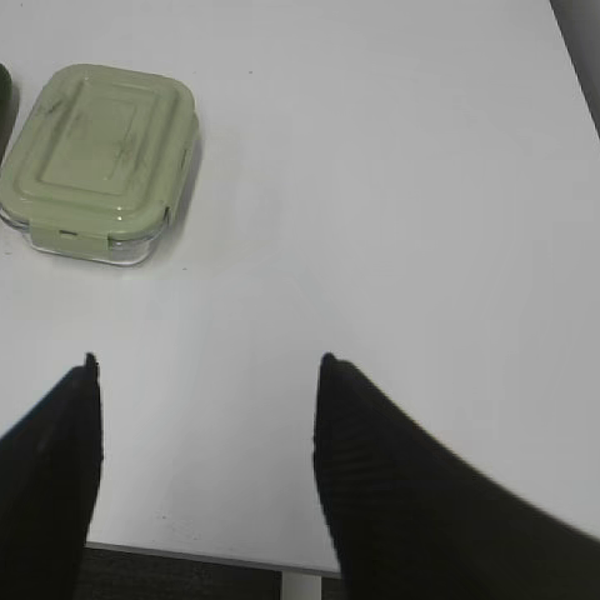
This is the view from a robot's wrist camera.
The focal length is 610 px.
Jaw opening for the lunch box?
A. 11.1 cm
B. 5.8 cm
A.
What distance is the lunch box from the camera at?
A. 57.7 cm
B. 88.4 cm
C. 37.6 cm
D. 24.5 cm
C.
